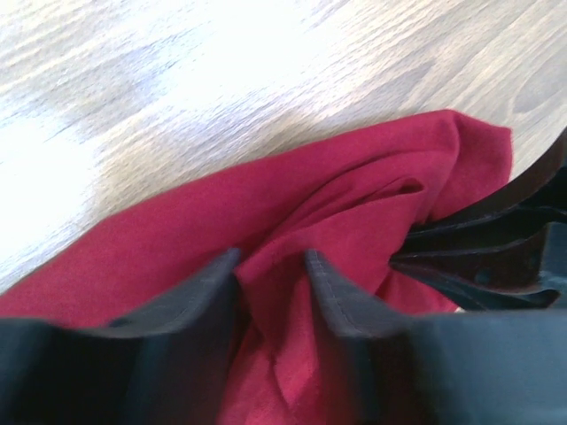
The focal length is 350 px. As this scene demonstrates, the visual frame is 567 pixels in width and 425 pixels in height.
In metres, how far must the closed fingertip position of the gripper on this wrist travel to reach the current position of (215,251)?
0.03

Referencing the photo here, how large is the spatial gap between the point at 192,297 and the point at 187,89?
10.2 cm

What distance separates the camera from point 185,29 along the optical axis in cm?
14.8

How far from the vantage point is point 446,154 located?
0.667 ft

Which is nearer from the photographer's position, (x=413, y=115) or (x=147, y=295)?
(x=147, y=295)

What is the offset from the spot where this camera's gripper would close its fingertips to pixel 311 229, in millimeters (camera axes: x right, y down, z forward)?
(18, -11, 13)

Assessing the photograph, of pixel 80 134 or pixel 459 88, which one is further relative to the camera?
pixel 459 88

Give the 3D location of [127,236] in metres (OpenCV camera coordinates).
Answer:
(-0.067, 0.008, 0.145)

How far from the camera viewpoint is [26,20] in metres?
0.13

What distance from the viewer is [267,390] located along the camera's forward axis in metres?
0.17

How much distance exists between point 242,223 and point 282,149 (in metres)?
0.04

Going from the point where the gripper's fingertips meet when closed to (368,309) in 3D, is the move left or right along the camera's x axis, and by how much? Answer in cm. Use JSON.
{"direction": "right", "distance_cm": 2.5}

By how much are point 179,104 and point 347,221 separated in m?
0.10

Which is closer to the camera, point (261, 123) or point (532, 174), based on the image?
point (532, 174)

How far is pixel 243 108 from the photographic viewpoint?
0.545 ft

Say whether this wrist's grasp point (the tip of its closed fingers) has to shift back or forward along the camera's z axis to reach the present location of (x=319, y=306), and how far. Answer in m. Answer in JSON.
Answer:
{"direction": "back", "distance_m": 0.050}

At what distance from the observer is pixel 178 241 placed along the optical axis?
0.506ft

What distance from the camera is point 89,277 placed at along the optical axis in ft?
0.46

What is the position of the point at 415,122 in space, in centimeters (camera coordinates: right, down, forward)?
(7.3, -5.3, 19.4)

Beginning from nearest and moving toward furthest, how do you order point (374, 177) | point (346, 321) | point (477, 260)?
point (346, 321), point (477, 260), point (374, 177)

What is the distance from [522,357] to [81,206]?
0.16m

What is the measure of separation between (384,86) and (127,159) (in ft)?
0.47

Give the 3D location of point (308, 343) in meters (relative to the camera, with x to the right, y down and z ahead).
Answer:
(0.011, 0.063, 0.173)

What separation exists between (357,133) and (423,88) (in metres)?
0.07

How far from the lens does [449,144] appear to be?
20.6 cm

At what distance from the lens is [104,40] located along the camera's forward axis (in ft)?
0.45

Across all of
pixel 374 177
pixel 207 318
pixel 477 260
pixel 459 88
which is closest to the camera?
pixel 207 318
